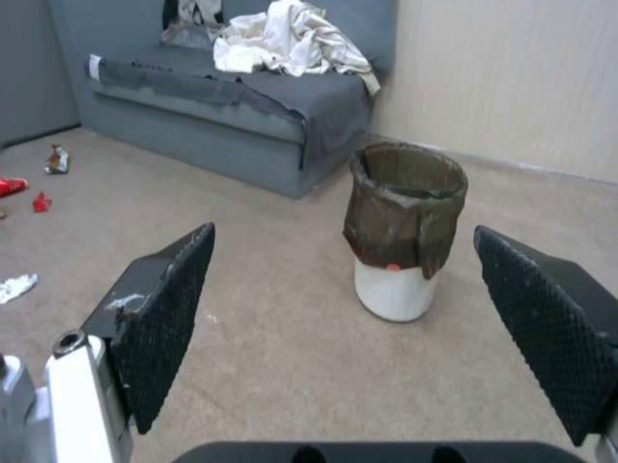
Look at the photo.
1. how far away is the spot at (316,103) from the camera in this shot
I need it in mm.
1032 mm
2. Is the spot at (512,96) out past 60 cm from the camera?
yes
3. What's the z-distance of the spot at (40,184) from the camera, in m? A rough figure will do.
1.15 m
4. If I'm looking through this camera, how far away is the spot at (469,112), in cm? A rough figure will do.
146 cm
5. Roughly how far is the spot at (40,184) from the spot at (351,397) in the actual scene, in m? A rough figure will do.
1.26 m
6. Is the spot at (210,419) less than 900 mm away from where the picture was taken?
yes
